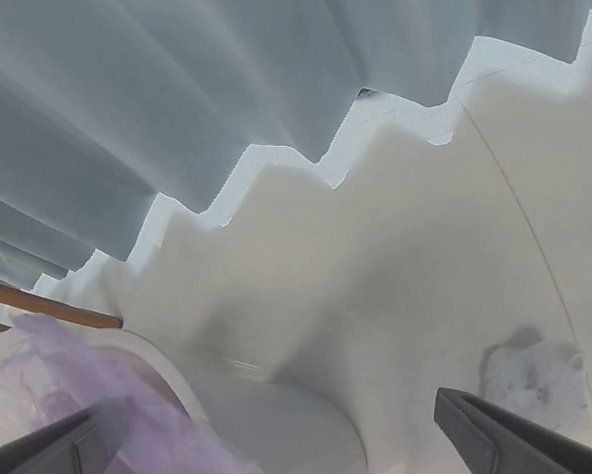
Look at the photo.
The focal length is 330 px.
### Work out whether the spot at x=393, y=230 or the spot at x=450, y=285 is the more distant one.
The spot at x=393, y=230.

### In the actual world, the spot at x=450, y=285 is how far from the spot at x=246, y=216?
30.4 cm.

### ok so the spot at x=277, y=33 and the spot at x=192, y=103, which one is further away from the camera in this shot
The spot at x=192, y=103.

